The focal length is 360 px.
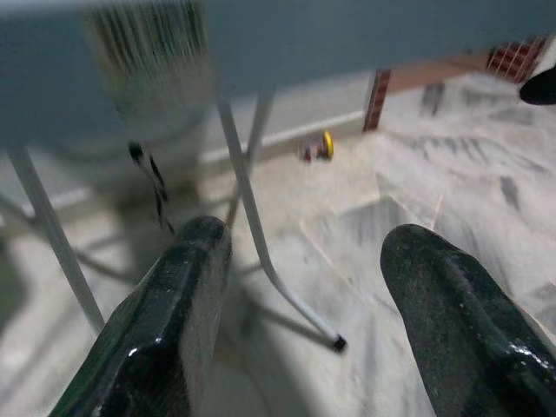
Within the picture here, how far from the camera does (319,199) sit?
3.598 feet

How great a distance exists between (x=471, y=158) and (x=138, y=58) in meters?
1.373

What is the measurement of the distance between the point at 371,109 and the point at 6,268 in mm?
1213

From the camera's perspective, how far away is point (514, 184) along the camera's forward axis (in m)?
1.174

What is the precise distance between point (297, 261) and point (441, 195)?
53.6cm

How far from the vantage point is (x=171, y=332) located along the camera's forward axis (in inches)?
2.27

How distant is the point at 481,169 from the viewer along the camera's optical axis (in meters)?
1.218

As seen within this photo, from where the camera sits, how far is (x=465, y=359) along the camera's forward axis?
6.3cm

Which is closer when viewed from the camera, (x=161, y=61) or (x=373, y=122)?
(x=161, y=61)

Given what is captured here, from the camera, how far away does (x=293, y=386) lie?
754mm

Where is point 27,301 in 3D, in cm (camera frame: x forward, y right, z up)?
(84.1, -60.9, -22.6)

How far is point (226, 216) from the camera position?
1026 millimetres

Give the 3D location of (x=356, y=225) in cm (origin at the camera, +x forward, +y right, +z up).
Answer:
(103.0, 22.0, -5.2)

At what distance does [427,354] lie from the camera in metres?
0.077

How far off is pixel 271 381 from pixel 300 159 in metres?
0.720

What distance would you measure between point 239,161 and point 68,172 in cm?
55.2

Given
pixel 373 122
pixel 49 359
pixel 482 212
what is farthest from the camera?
pixel 373 122

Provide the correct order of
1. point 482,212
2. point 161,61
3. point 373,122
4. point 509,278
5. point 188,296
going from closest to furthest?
1. point 188,296
2. point 161,61
3. point 509,278
4. point 482,212
5. point 373,122

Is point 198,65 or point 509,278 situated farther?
point 509,278

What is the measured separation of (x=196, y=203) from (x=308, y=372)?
0.559 meters

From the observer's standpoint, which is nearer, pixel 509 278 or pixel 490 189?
pixel 509 278

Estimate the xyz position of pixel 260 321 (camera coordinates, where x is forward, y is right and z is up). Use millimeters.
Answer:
(838, -50, -272)

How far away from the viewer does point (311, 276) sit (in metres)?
0.915
